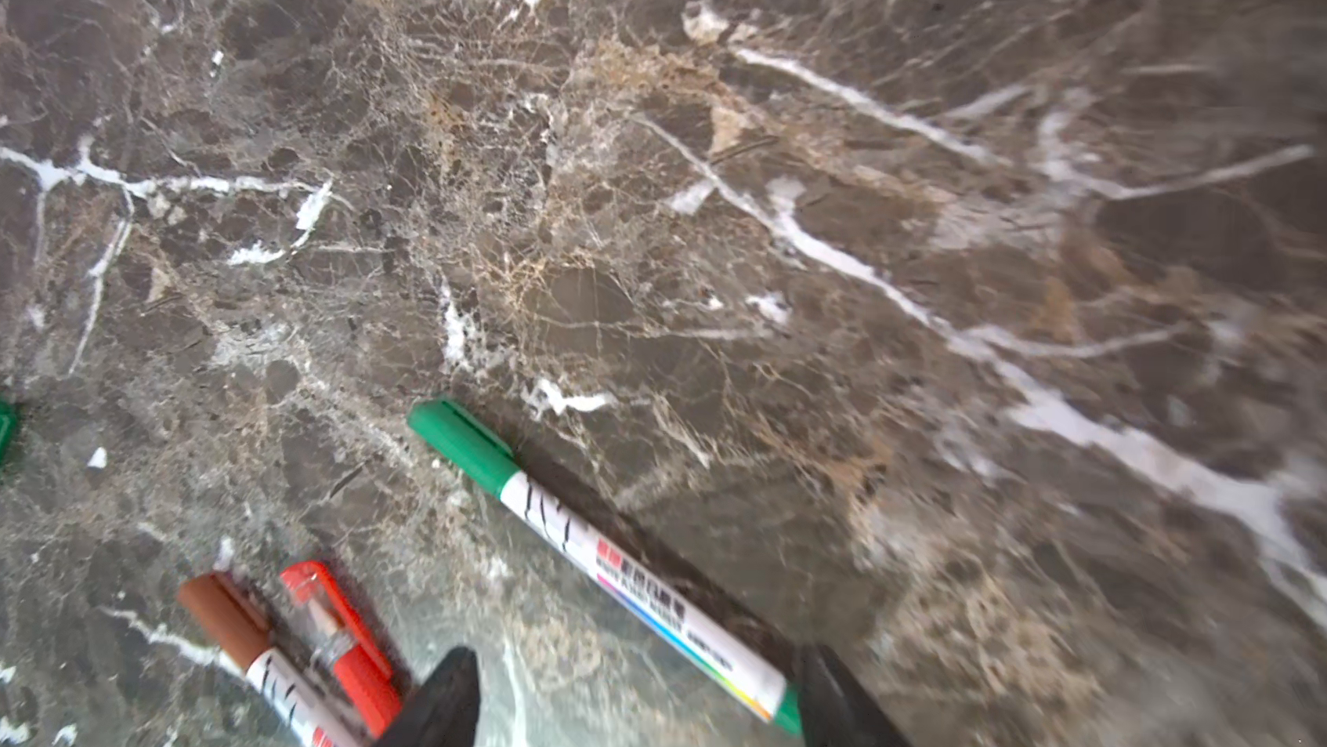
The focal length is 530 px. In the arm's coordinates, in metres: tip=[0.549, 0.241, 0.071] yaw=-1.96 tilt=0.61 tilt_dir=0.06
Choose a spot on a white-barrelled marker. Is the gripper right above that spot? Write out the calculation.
White-barrelled marker: at (603, 563)
Spot straight below the gripper: (691, 524)
Error right in the picture ≈ -0.024 m
Error up in the picture ≈ -0.010 m
Picture right, in the arm's axes = (cos(yaw), sin(yaw)) = (cos(-1.96), sin(-1.96)) = (-0.379, -0.925)
Picture up, in the arm's axes = (-sin(yaw), cos(yaw)) = (0.925, -0.379)
Move = error right · picture right + error up · picture up = -0.024 · (-0.379, -0.925) + (-0.010) · (0.925, -0.379) = (0.000, 0.026) m
Target = tip + move = (0.549, 0.241) + (0.000, 0.026) = (0.549, 0.267) m
Length of the move = √(0.000² + 0.026²) = 0.026 m
Lined up (within 0.02 m)? 0.026 ≥ 0.02, so no
